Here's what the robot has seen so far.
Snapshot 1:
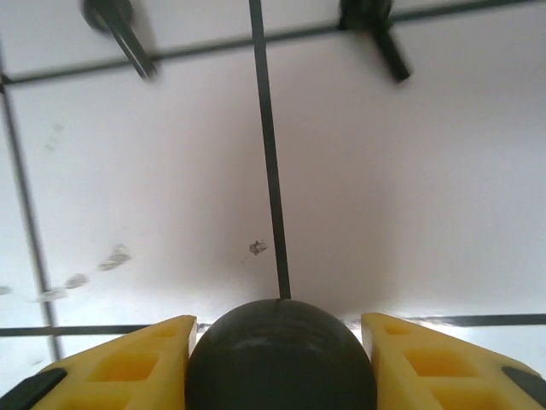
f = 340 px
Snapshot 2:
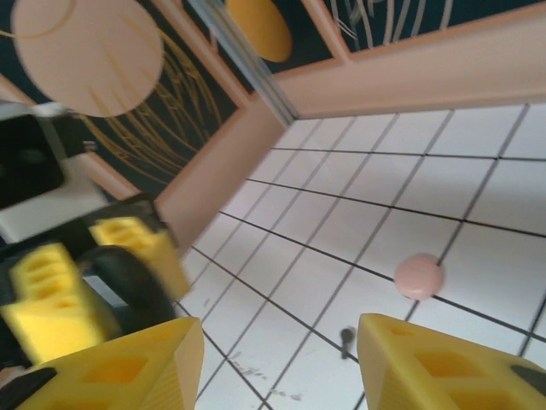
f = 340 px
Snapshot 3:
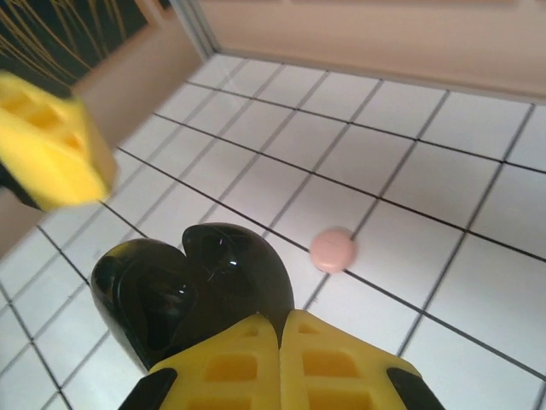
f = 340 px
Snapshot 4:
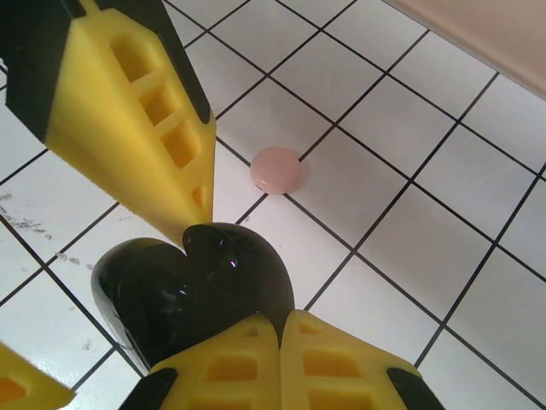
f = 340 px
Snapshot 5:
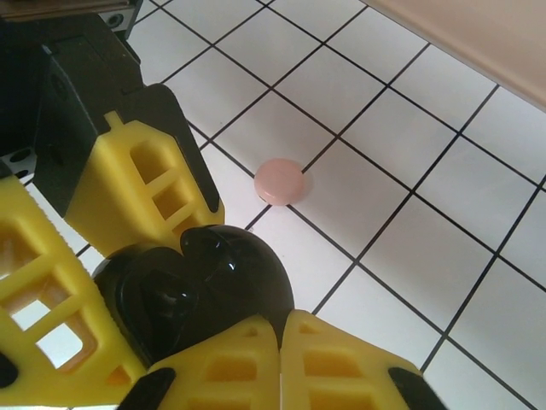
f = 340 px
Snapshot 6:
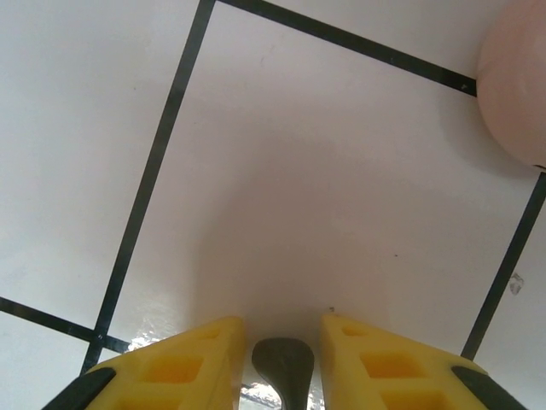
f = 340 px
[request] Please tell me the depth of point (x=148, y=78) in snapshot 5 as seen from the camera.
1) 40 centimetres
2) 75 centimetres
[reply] 1
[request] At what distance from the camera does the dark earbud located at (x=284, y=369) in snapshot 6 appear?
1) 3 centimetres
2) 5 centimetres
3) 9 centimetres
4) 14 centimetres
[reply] 3
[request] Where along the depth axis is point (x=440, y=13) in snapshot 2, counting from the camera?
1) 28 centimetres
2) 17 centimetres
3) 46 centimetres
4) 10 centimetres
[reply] 3
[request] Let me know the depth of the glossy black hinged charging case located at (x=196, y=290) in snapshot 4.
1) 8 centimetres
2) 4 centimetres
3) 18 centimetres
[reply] 1
